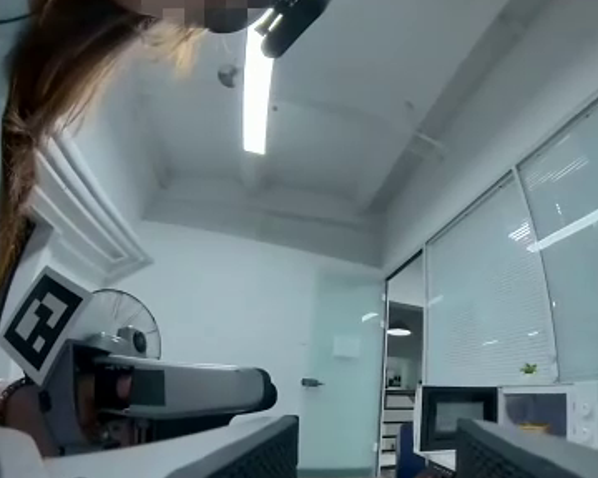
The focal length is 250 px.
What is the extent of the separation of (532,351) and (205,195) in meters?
3.637

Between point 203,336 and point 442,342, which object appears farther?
point 203,336

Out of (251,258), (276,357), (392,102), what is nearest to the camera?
(392,102)

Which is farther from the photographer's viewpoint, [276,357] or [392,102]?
[276,357]

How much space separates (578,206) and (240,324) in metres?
2.835

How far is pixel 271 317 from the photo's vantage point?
2.602 meters

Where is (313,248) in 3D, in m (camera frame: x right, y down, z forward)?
(0.166, 0.106, 3.067)

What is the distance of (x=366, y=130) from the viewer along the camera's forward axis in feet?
8.219

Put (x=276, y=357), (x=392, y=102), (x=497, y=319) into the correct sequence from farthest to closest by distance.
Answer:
(x=276, y=357), (x=392, y=102), (x=497, y=319)

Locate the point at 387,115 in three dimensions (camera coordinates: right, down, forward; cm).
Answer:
(78.8, -122.6, 228.3)

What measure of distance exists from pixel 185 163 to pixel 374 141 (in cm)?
233.5

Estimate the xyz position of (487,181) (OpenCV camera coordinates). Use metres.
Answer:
(1.252, -0.462, 1.433)

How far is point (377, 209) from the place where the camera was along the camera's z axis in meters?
3.451

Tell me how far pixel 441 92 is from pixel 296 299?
247.6cm

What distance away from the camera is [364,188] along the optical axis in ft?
10.157

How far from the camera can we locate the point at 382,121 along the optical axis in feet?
7.767

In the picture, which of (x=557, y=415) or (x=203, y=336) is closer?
(x=557, y=415)

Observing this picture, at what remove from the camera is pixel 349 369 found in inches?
91.83

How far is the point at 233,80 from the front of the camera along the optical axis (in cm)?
183.2

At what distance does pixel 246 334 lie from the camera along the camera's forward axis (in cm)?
250.2

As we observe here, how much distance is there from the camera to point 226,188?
3.450 m

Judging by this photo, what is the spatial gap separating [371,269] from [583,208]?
7.798 feet

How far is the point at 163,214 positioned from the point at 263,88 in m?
2.142
